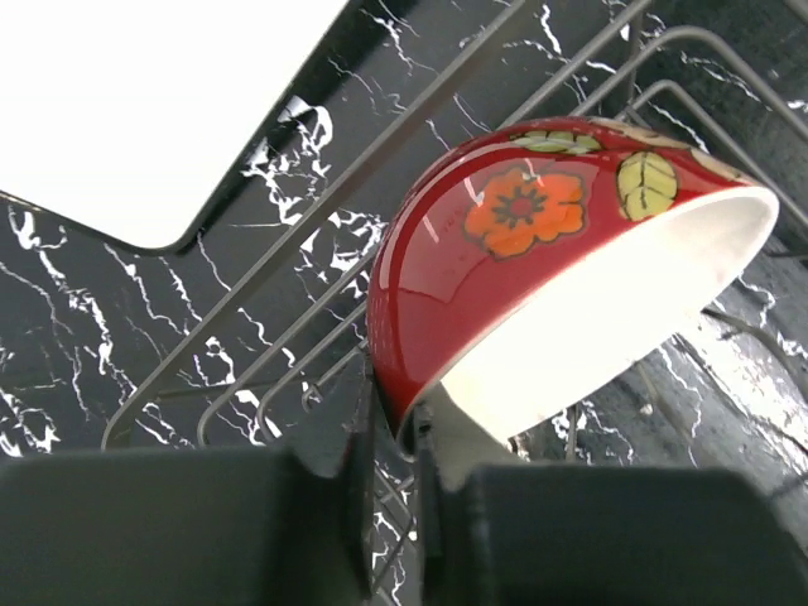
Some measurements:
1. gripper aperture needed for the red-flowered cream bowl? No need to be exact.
About 92 millimeters
